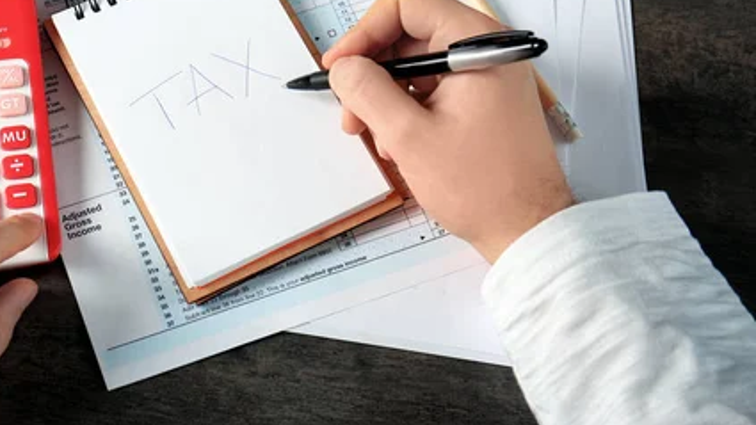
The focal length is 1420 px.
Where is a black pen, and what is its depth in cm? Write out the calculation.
Location: (449, 59)
Edge pixels: (285, 86), (546, 43)
Size in pixels = √((546 - 285)² + (86 - 43)²) = 265 px
Real size ≈ 11.7 cm
Distance = focal length · real size / size in pixels = 1420 · 11.7 / 265 = 62.7 cm
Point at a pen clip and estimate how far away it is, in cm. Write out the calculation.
Location: (493, 40)
Edge pixels: (449, 47), (532, 34)
Size in pixels = √((532 - 449)² + (47 - 34)²) = 84 px
Real size ≈ 3.7 cm
Distance = focal length · real size / size in pixels = 1420 · 3.7 / 84 = 62.5 cm
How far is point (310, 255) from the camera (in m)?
0.691
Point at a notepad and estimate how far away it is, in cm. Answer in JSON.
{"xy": [217, 114], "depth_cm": 69.2}
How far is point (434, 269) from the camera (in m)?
0.690
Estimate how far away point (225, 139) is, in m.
0.689
